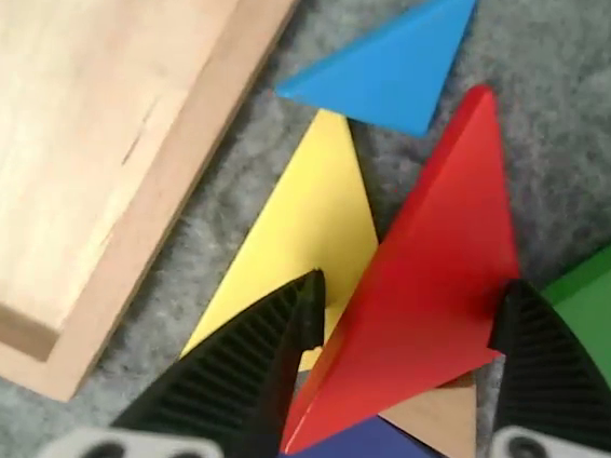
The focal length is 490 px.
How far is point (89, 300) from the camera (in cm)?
12.3
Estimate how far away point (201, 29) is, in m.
0.11
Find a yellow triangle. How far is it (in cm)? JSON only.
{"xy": [297, 254], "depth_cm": 12.2}
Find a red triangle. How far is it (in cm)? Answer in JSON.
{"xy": [428, 274], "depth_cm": 11.2}
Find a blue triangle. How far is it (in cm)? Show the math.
Pixel: (393, 58)
Opposite edges: (374, 30), (428, 125)
Size in pixels = √((428 − 374)² + (125 − 30)²) = 109 px
True size ≈ 2.3 cm
Depth = focal length × true size ÷ size in pixels = 490 × 2.3 ÷ 109 = 10.3 cm
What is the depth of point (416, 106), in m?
0.11
